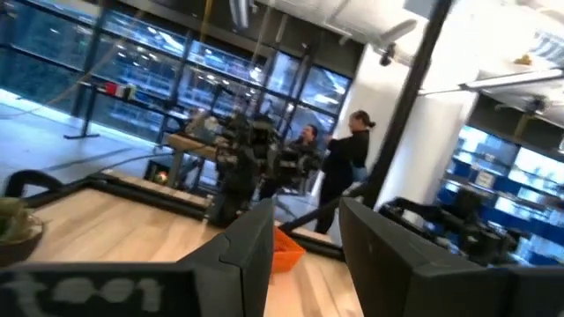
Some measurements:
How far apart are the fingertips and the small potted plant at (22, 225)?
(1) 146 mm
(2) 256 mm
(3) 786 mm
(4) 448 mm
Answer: (4)
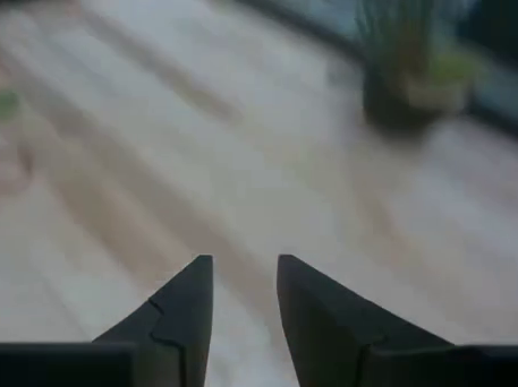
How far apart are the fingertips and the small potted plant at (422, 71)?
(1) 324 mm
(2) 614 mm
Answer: (1)
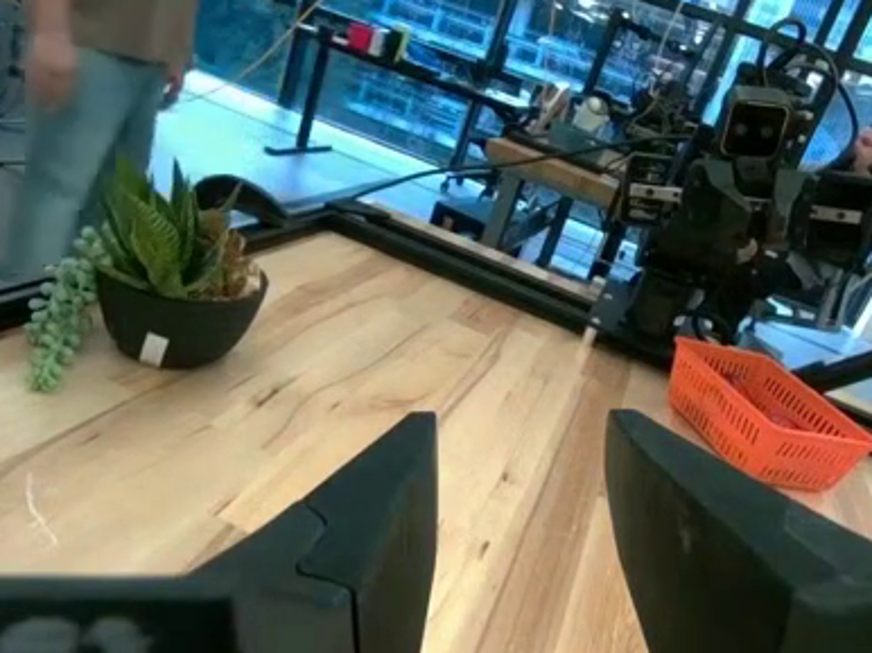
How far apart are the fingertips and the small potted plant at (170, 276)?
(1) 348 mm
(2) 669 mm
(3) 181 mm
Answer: (1)
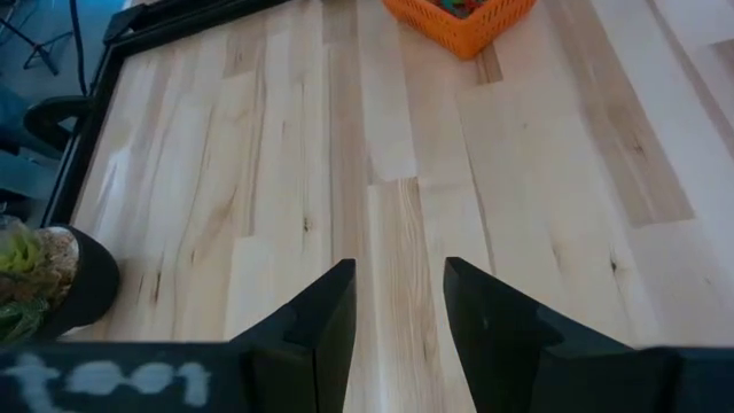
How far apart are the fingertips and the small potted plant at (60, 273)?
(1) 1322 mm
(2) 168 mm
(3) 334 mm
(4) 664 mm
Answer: (3)
